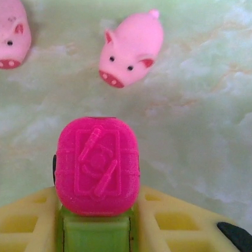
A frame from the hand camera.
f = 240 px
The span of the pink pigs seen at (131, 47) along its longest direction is 0.045 metres.
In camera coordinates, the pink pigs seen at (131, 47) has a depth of 0.131 metres.
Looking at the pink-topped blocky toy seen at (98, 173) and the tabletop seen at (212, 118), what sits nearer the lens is the pink-topped blocky toy.
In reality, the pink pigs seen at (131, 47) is 0.032 metres wide.
